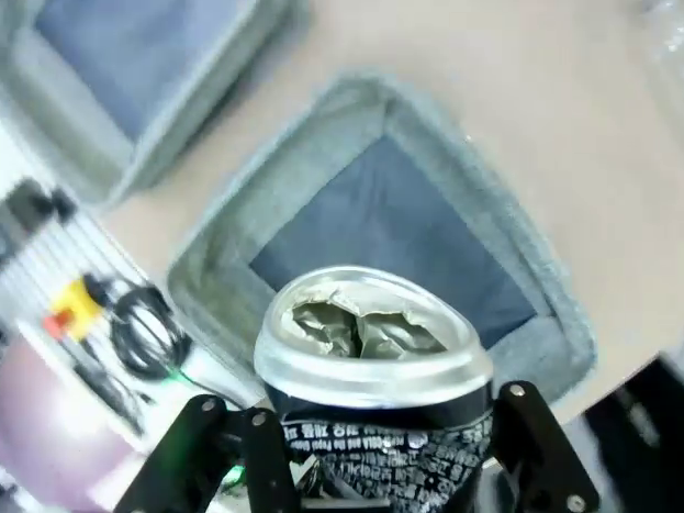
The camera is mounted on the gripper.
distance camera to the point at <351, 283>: 5.0 inches.
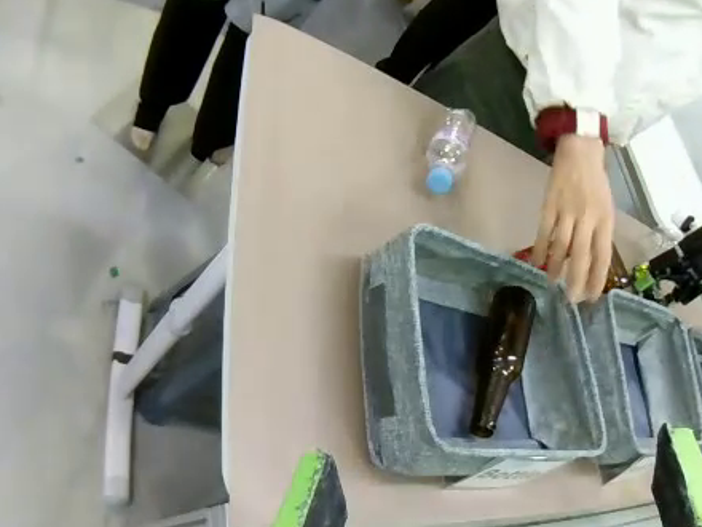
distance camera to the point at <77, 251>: 51.4 inches.
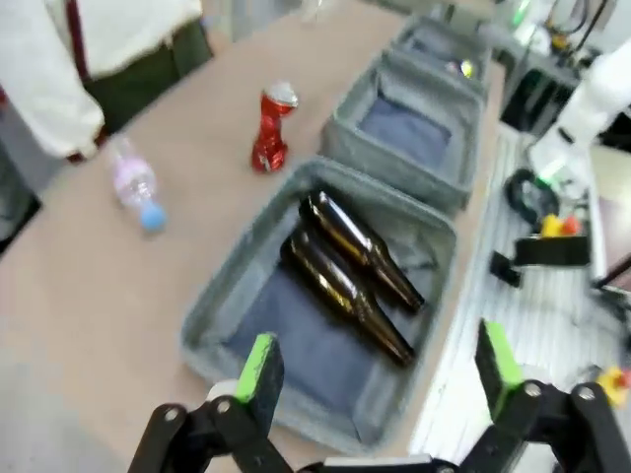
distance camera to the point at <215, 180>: 19.7 inches.
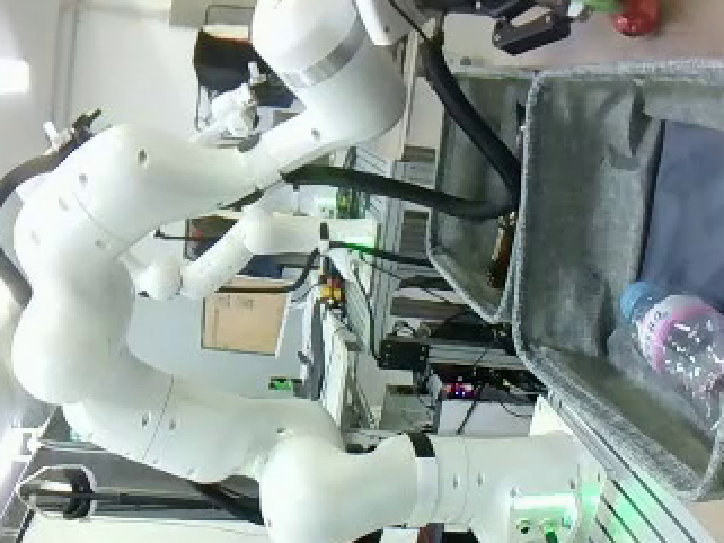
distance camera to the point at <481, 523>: 38.6 inches.
